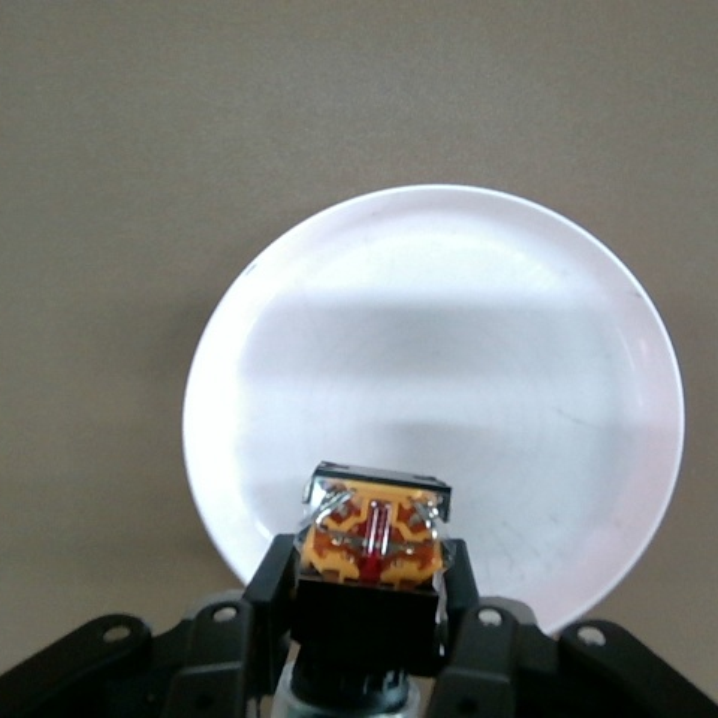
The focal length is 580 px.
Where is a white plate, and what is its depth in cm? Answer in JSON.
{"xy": [443, 329], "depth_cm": 22.2}
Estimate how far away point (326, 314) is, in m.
0.22
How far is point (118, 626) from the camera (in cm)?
11.0
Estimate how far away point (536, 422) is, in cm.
23.1
